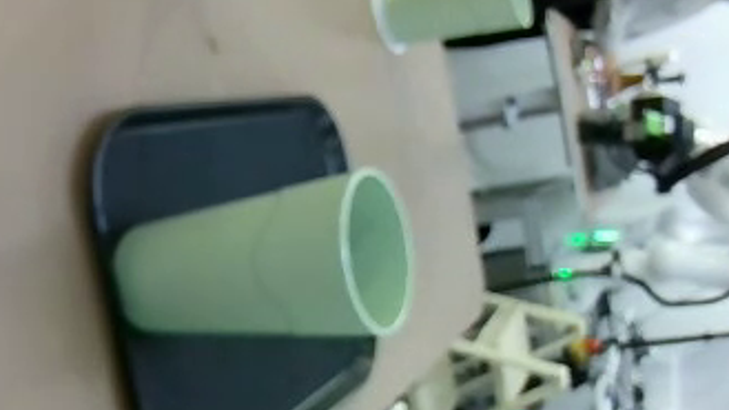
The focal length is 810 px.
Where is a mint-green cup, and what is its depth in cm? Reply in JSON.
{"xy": [304, 260], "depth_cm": 39.4}
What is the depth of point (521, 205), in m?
2.688
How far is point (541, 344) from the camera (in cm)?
226.3
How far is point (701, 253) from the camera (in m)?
2.081
